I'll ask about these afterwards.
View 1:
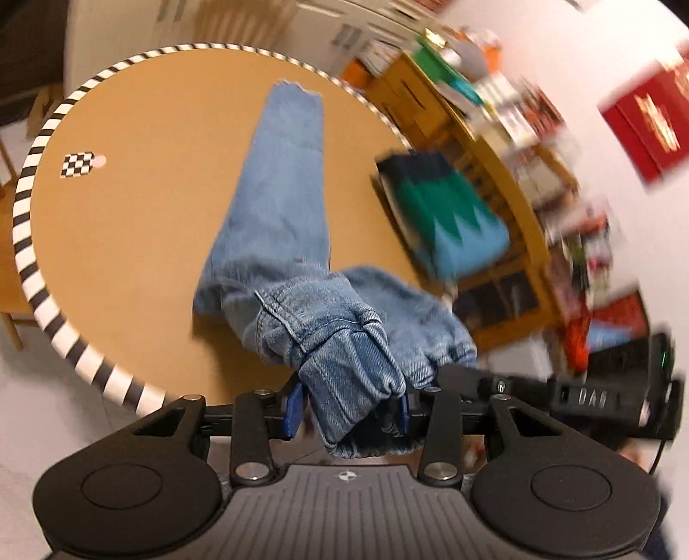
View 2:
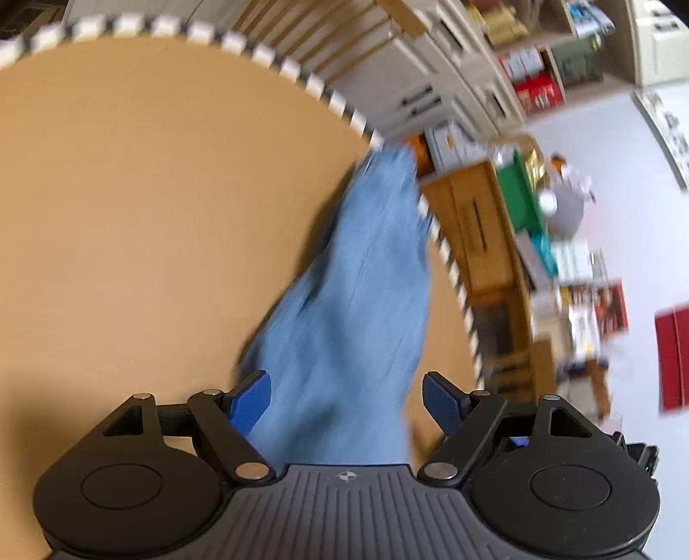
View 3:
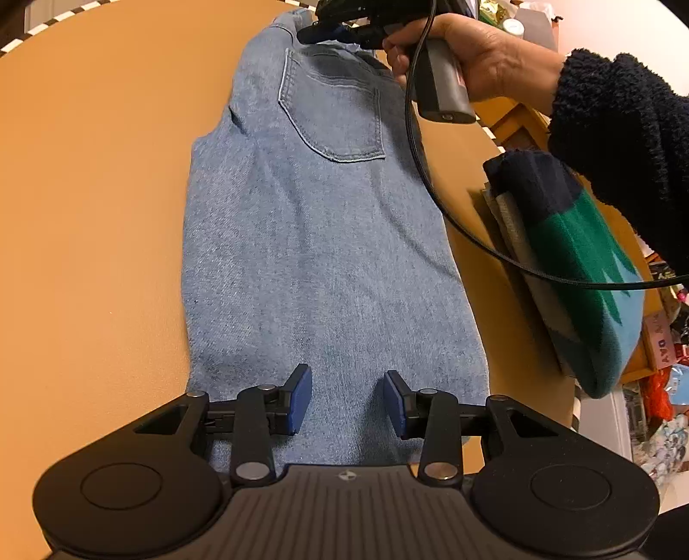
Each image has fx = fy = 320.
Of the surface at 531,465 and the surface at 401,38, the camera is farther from the surface at 401,38.
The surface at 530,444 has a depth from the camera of 64 mm.
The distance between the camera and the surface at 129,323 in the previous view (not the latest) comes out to 152 mm.
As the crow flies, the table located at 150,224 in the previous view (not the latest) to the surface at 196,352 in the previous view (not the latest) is 87 mm.
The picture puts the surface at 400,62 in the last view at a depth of 215 mm.
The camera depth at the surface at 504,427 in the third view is 75 mm.
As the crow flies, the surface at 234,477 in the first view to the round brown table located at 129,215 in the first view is 392 mm.
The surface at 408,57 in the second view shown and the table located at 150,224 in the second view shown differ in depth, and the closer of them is the table located at 150,224 in the second view shown.
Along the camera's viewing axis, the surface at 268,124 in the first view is 519 mm out.
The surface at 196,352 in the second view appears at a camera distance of 184 mm.
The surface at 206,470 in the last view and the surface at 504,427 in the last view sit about 74 mm from each other.
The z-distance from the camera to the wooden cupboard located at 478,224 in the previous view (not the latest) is 899 mm.
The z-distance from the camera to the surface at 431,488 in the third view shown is 55 mm.
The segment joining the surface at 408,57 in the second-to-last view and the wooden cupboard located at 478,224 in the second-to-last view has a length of 636 mm.
